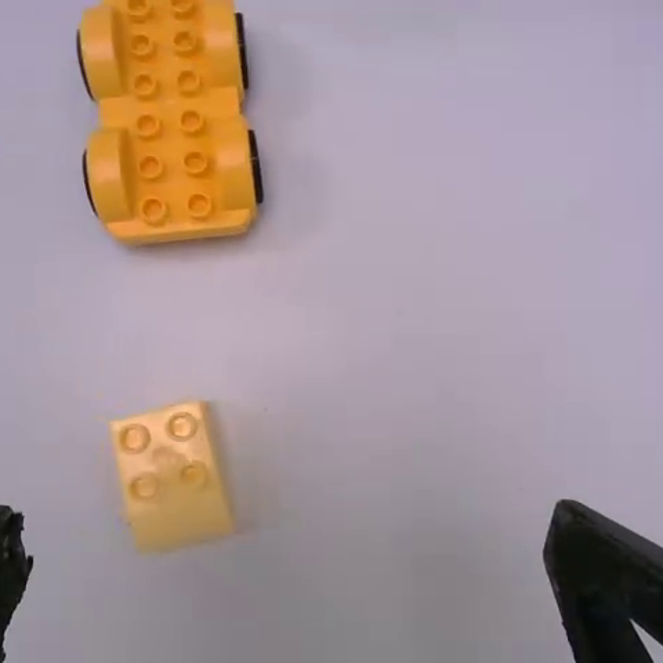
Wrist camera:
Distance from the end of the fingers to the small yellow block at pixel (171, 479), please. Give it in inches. 3.5
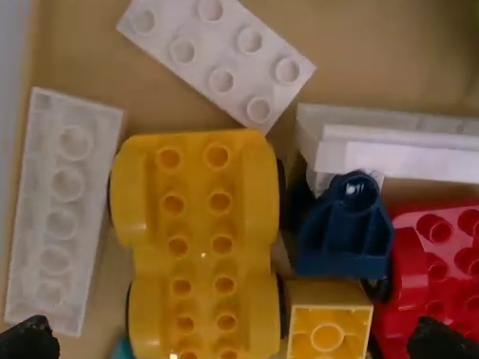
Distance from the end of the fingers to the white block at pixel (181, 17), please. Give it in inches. 4.3
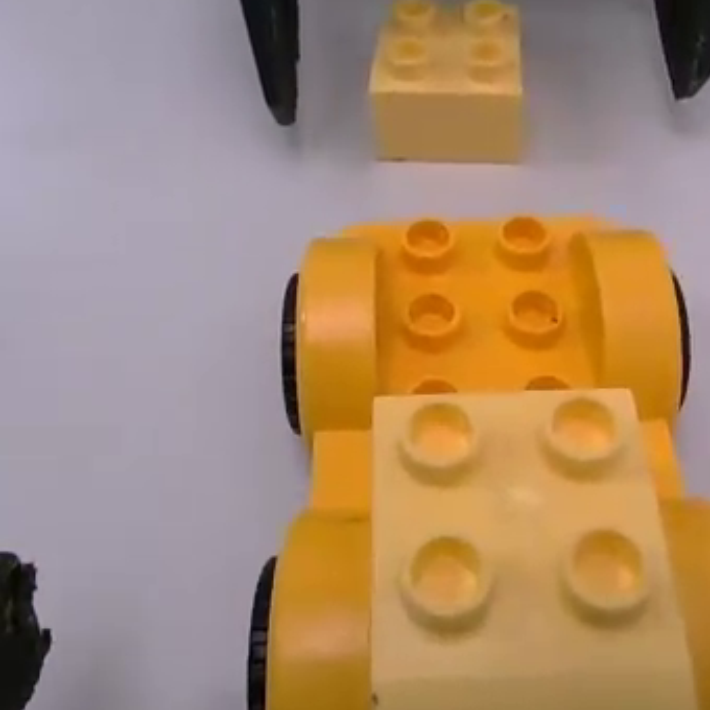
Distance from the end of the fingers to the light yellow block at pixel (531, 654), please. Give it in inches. 0.7
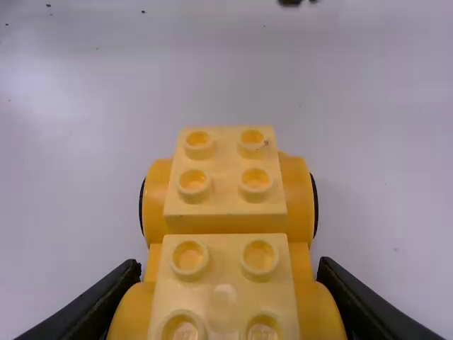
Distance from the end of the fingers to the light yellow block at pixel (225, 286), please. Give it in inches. 1.3
